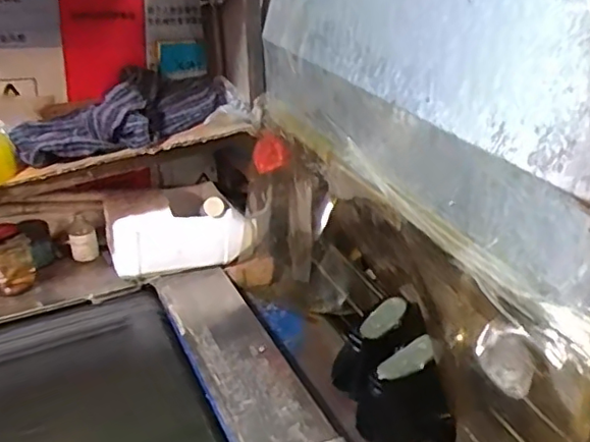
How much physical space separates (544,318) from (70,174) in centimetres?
69.7

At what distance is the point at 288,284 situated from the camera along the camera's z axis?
1.214m

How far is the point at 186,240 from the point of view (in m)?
1.122

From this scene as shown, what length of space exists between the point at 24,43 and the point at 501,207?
2.727ft

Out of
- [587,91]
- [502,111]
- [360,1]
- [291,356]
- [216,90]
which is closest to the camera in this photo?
[587,91]

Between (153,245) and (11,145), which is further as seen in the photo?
(153,245)

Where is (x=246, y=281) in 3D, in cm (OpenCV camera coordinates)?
(-9.7, 12.0, 120.0)

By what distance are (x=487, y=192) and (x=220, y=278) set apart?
651 millimetres

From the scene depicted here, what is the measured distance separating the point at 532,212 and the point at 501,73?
0.137m

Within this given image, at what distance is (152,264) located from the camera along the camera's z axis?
1.120 m

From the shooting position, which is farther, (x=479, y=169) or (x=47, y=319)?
(x=47, y=319)

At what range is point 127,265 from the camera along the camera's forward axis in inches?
43.71

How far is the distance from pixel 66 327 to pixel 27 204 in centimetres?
25.8

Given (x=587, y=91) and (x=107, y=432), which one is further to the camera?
(x=107, y=432)

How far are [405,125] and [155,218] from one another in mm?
543

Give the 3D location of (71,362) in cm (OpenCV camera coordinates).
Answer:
(-35.7, 22.6, 96.2)

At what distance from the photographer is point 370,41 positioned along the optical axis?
75.2cm

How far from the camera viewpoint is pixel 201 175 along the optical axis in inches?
48.77

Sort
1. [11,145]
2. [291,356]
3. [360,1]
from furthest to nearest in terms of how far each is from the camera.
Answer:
[291,356] → [11,145] → [360,1]

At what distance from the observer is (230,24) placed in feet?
3.616

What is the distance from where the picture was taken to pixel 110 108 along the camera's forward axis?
96.2 centimetres

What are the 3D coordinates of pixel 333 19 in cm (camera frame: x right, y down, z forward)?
(5.3, -27.5, 83.1)

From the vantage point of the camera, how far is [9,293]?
1071mm
